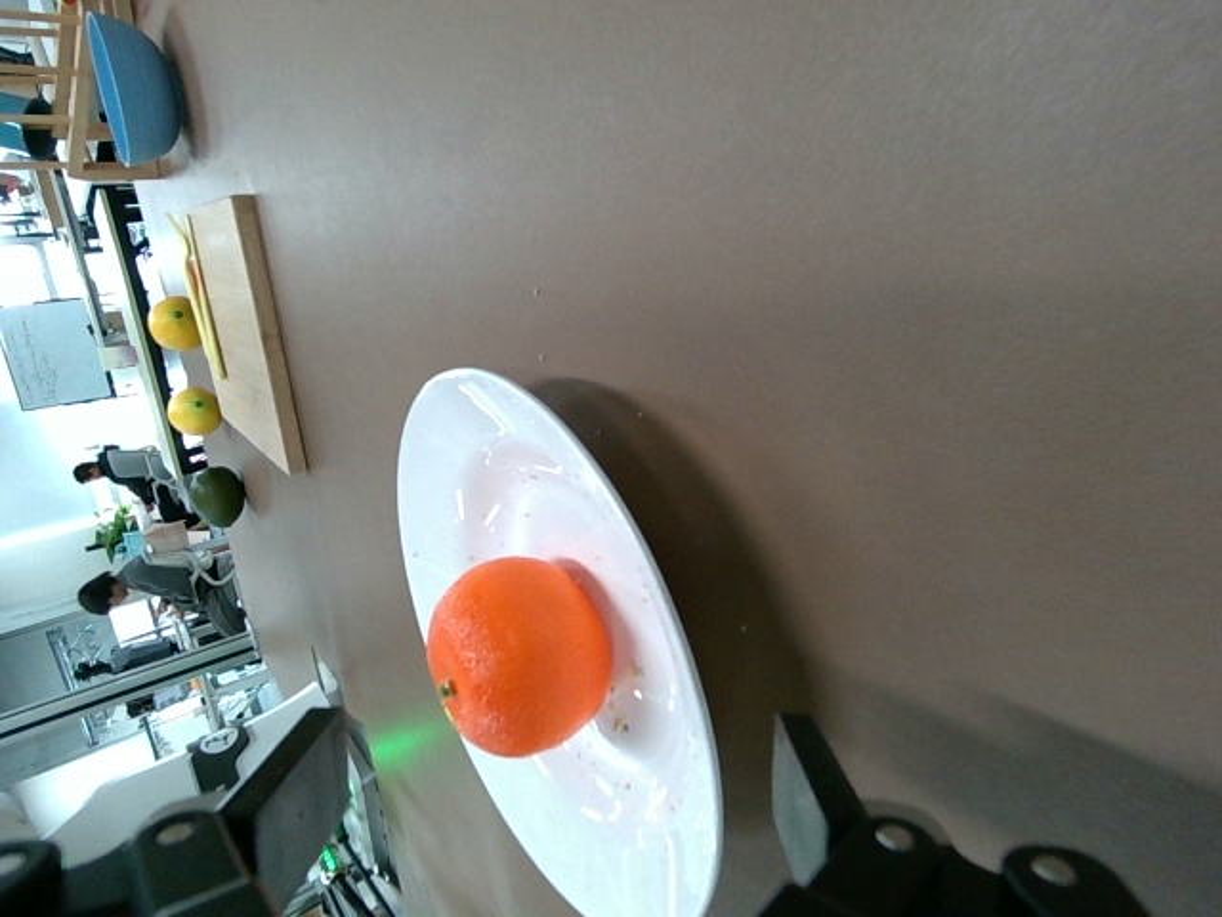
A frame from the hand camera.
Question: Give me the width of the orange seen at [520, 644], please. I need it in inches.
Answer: Probably around 2.5 inches.

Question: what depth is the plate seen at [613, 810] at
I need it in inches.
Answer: I'd say 11.8 inches.

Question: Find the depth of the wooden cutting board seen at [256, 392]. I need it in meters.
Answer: It's about 0.690 meters away.

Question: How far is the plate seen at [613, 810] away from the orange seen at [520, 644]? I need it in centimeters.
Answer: Close to 9.4 centimeters.

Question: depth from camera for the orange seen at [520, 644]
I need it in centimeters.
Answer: The depth is 25.8 centimeters.

